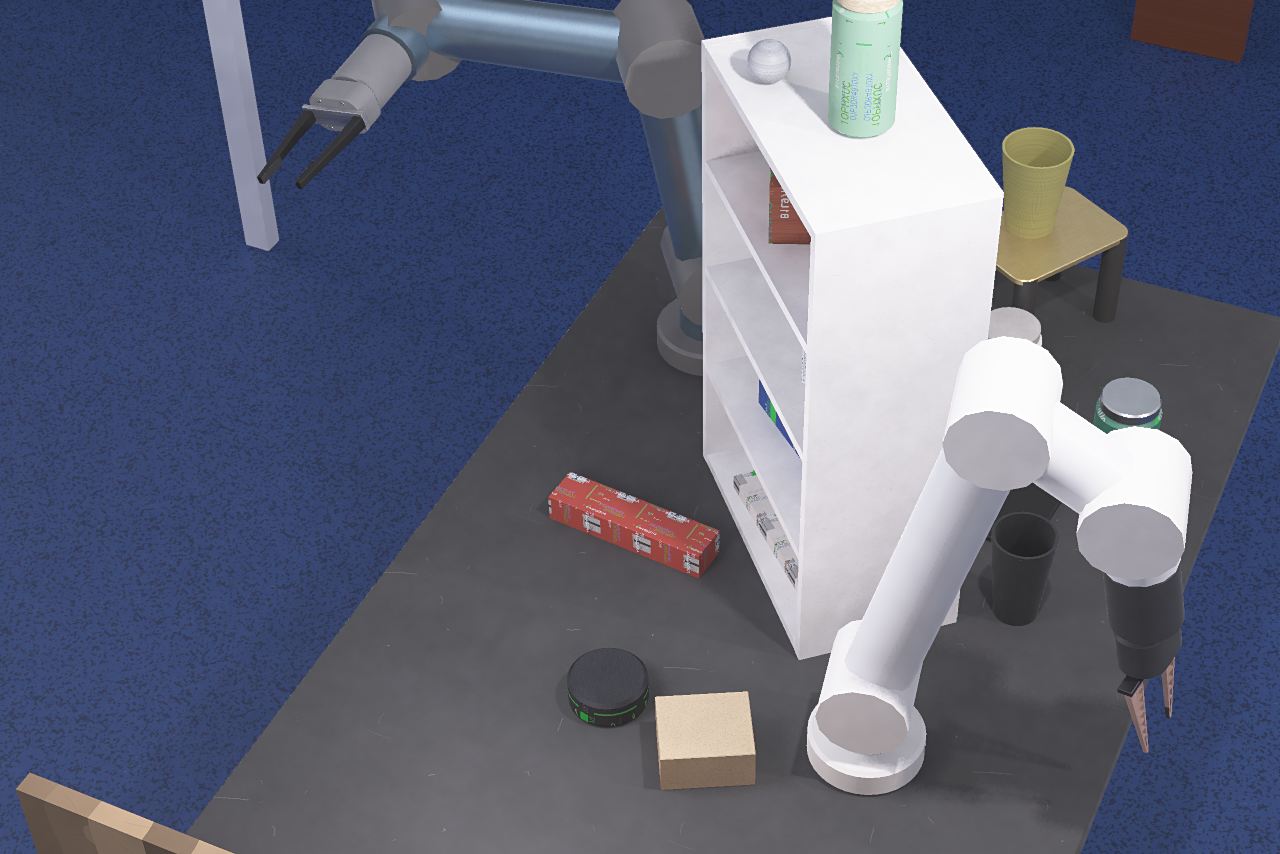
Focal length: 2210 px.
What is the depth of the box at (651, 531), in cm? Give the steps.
Real size ≈ 20.2 cm
Endpoints: (553, 492), (715, 556)
Size in the image = √((715 - 553)² + (556 - 492)²) = 174 px
Depth = focal length × real size / size in the image = 2210 × 20.2 / 174 = 256.6 cm
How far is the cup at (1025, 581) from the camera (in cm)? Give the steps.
Real size ≈ 12.2 cm
Endpoints: (1025, 512), (1025, 624)
Size in the image = 624 - 512 = 112 px
Depth = focal length × real size / size in the image = 2210 × 12.2 / 112 = 240.7 cm
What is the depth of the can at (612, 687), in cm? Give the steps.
Real size ≈ 8.4 cm
Endpoints: (567, 687), (648, 687)
Size in the image = 648 - 567 = 81 px
Depth = focal length × real size / size in the image = 2210 × 8.4 / 81 = 229.2 cm
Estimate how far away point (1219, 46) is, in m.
4.584
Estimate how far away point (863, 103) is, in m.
2.045
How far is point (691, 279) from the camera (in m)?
2.597
